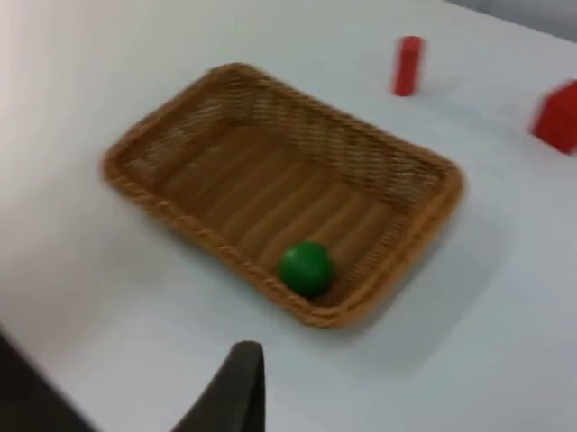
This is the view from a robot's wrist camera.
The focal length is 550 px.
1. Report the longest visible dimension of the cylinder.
2.7 inches
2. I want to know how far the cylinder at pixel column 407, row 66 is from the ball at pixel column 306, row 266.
11.6 inches
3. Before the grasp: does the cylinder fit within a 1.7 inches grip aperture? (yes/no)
yes
